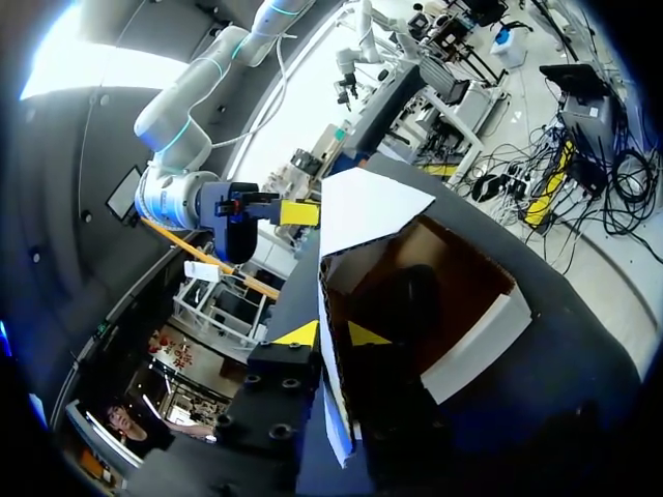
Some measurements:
Tell which is farther away: the spot at x=168, y=202 or the spot at x=166, y=300.
Answer: spot at x=166, y=300
Taking the spot at x=285, y=350 as the closer one, how much farther is the spot at x=443, y=286? Give it in cm. Leave out the unit.
Answer: 6.8
Estimate the camera's range to the spot at x=292, y=258. Give it in cm. Leave out the unit.
Answer: 482.7
Can you tell how far the spot at x=269, y=212 is from the camera? Give it in cm. Leave out the unit.
Answer: 22.0
What distance is the spot at x=212, y=383 from the camera at? Give it in cm. Leave out the unit.
Answer: 267.7
Distance, the spot at x=443, y=286 to the spot at x=166, y=300? Give it in cm. Leave out the unit.
Answer: 432.2
Say how far the spot at x=292, y=258 is from the spot at x=168, y=202. Give it in cm. Leave out the unit.
Answer: 461.9
